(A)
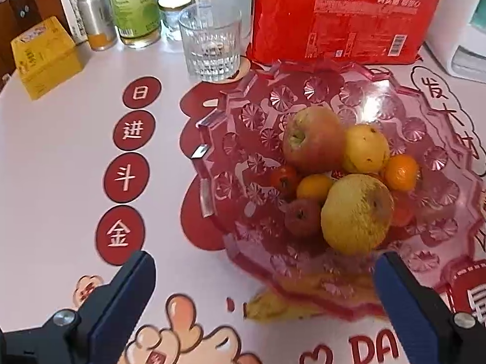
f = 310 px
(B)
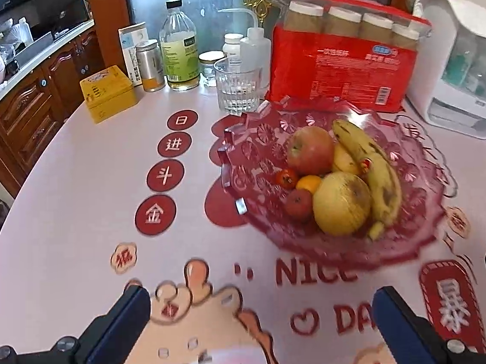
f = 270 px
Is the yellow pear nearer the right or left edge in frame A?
right
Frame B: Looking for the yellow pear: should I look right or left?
right
